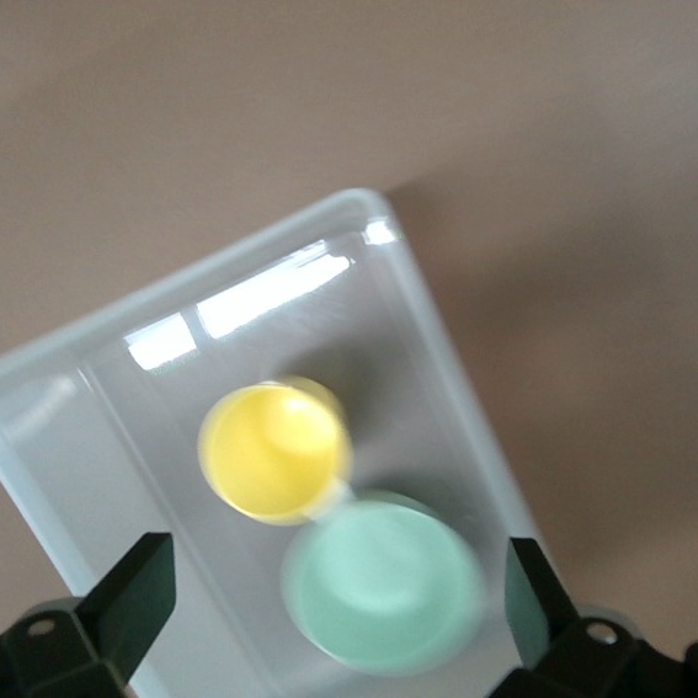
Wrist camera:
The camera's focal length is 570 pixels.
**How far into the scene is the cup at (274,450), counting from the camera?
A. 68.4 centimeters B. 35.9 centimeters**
B

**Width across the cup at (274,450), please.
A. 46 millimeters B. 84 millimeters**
B

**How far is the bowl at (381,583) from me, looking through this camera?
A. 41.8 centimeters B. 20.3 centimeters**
A

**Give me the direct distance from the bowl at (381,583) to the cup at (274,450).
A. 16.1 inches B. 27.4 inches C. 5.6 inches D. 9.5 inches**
C

